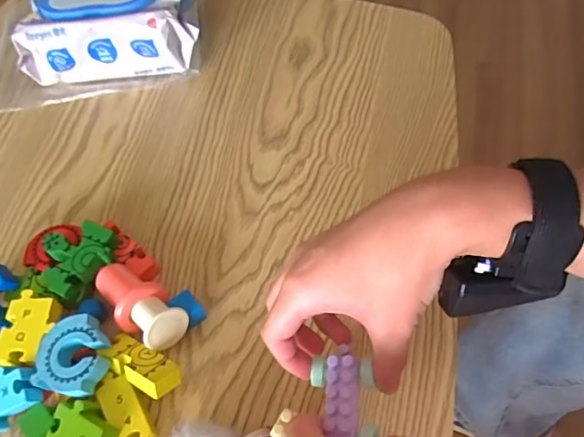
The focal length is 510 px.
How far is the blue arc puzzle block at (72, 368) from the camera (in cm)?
36.0
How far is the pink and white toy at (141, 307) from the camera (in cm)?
38.9
